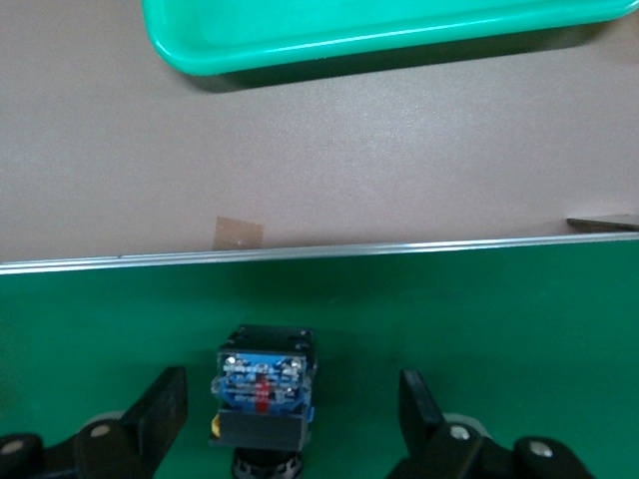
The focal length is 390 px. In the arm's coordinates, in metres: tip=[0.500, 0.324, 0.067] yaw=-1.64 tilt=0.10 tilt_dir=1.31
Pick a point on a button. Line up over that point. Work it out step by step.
Button: pixel (262, 388)
Going straight down, the gripper lands at: (296, 381)
Error right in the image ~ -0.009 m
Error up in the image ~ 0.008 m
Image right, in the arm's axes = (cos(yaw), sin(yaw)) = (cos(-1.64), sin(-1.64)) = (-0.069, -0.998)
Image up, in the arm's axes = (-sin(yaw), cos(yaw)) = (0.998, -0.069)
Move = error right * image right + error up * image up = -0.009 * (-0.069, -0.998) + 0.008 * (0.998, -0.069) = (0.009, 0.008) m
Target = tip + move = (0.500, 0.324) + (0.009, 0.008) = (0.509, 0.332) m
Distance to move = sqrt(0.009**2 + 0.008**2) = 0.012 m
Lined up before moving (within 0.02 m)? 0.012 < 0.02, so yes
